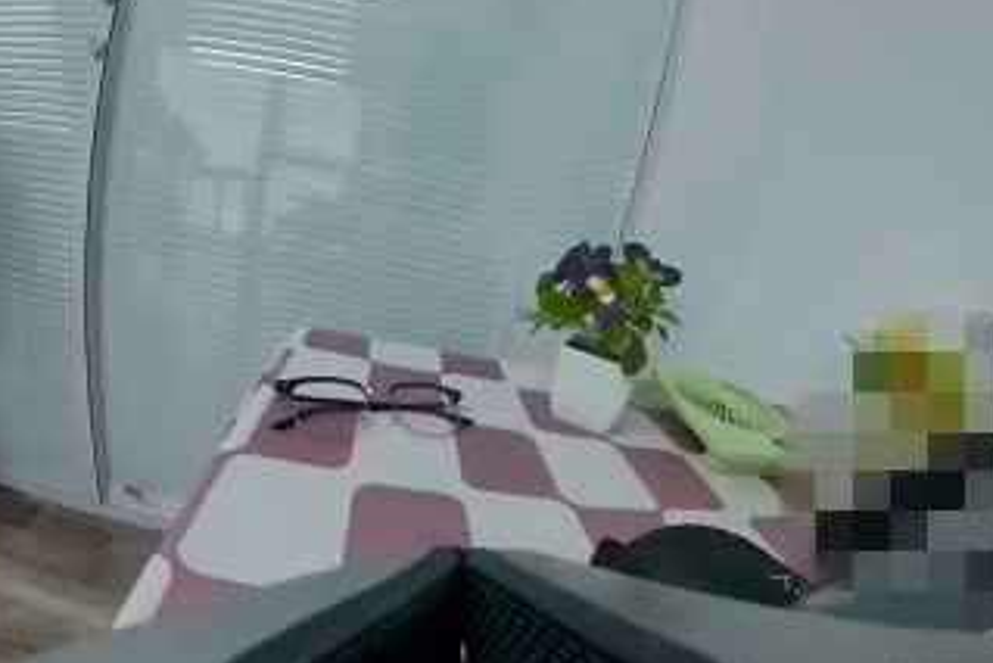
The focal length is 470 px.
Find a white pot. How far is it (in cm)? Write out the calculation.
Pixel: (589, 387)
Opposite edges: (553, 379), (624, 403)
Span in the image = √((624 - 553)² + (403 - 379)²) = 75 px
Real span ≈ 5.9 cm
Distance from the camera = focal length × real span / span in the image = 470 × 5.9 / 75 = 37.0 cm
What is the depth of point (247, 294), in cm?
87.7
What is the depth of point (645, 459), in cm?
34.9
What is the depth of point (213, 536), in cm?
18.6
